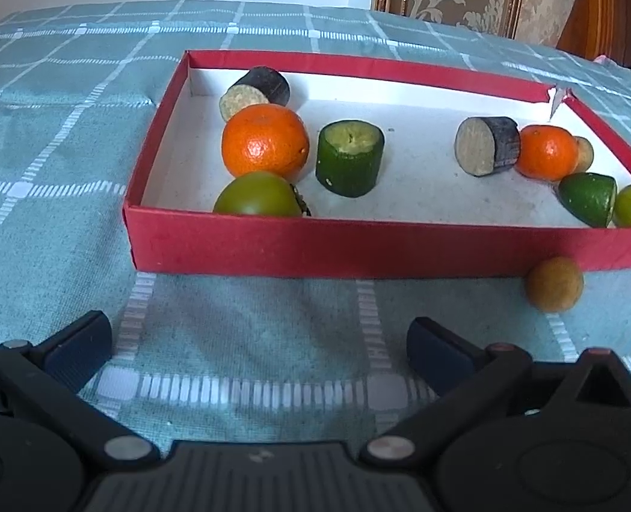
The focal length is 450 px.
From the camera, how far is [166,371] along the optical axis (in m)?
0.14

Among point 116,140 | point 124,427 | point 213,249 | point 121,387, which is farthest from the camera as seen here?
point 116,140

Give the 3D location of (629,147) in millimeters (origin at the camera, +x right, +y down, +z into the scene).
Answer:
(237, -71, 266)

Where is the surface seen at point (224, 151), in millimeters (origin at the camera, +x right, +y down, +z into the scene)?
(-43, -50, 206)

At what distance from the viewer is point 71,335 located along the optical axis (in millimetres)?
110

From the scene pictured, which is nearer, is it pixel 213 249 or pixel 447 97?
pixel 213 249

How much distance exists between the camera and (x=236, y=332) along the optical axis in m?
0.16

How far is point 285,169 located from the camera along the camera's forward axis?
0.684 ft

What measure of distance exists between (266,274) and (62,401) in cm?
11.4

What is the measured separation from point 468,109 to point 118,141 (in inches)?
10.33

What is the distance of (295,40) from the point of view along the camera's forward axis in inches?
17.16

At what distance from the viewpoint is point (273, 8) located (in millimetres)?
541

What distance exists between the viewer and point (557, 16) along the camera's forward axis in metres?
0.98

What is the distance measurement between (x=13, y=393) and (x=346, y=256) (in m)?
0.13

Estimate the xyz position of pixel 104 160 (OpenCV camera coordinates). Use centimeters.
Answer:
(-11.8, -5.3, 22.9)

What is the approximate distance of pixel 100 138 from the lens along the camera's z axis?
245 mm

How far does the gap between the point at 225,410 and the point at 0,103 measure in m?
0.31

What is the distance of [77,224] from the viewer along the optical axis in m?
0.19

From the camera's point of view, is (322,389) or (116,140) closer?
(322,389)

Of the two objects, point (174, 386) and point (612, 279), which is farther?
point (612, 279)

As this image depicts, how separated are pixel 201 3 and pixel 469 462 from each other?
650mm

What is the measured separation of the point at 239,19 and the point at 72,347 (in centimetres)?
49.1

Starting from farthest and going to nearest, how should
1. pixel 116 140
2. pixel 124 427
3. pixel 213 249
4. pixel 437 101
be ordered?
1. pixel 437 101
2. pixel 116 140
3. pixel 213 249
4. pixel 124 427
